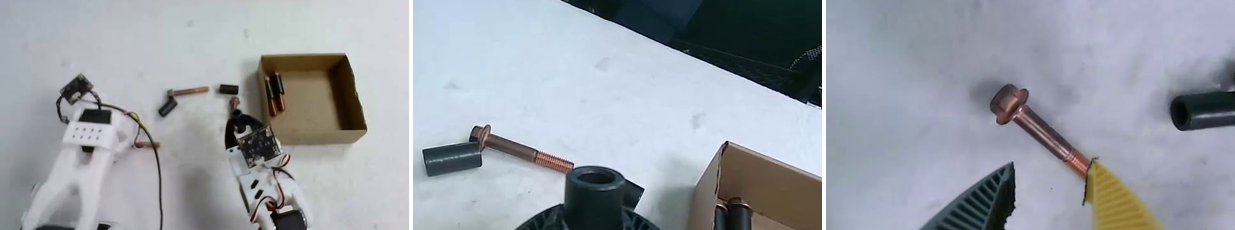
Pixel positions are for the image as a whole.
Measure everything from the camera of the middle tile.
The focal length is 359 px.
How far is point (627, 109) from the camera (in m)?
0.342
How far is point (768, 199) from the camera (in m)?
0.270
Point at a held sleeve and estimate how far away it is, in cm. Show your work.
Location: (595, 204)
Opposite edges: (567, 224), (622, 228)
Apparent size = sqrt((622 - 567)**2 + (228 - 224)**2) = 55 px
True size ~ 2.0 cm
Depth = focal length * true size / apparent size = 359 * 2.0 / 55 = 13.1 cm
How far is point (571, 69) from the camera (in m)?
0.365
